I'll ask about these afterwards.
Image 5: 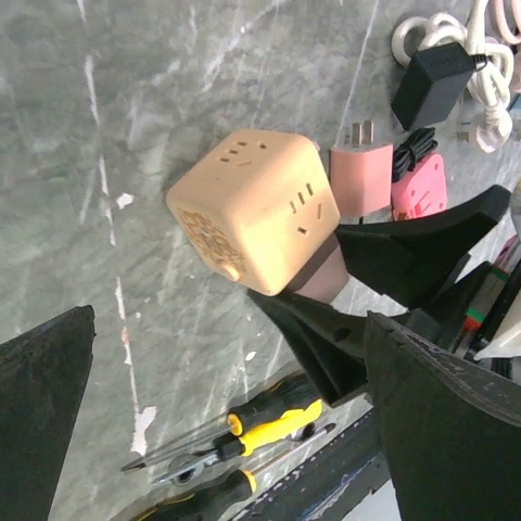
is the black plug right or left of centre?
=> Right
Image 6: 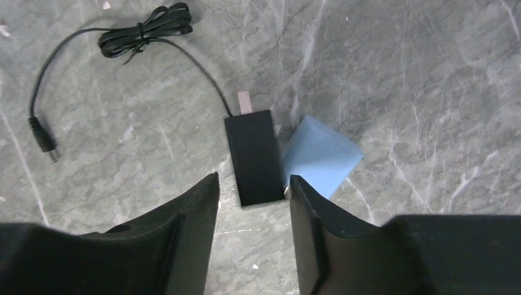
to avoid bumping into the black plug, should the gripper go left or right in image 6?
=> Right
